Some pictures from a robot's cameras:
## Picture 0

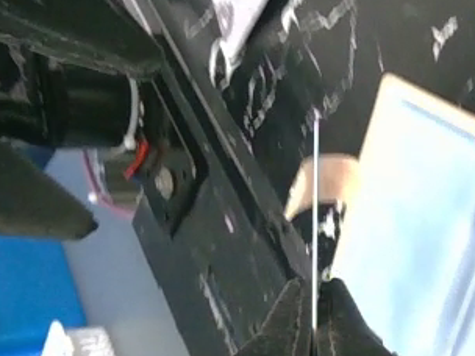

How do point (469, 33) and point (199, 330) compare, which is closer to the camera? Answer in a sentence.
It looks like point (469, 33) is nearer.
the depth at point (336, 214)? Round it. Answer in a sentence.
Point (336, 214) sits about 0.32 m away.
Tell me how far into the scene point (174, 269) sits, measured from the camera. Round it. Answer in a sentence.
It's roughly 0.47 m from the lens.
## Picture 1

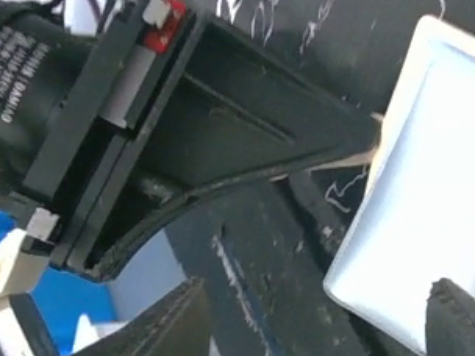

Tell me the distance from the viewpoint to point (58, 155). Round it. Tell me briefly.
Estimated at 0.22 m.
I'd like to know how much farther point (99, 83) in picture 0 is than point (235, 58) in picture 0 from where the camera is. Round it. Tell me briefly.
by 0.07 m
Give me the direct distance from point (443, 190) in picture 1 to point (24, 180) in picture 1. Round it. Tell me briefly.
Close to 0.14 m.
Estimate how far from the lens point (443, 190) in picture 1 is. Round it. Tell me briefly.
Close to 0.22 m.
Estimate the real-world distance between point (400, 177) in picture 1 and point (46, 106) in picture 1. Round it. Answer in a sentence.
They're about 0.12 m apart.
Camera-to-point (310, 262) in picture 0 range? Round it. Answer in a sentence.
Its depth is about 0.35 m.
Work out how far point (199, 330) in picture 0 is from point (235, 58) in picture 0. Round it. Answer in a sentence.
It's about 0.18 m.
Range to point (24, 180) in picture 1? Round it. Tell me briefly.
About 0.22 m from the camera.
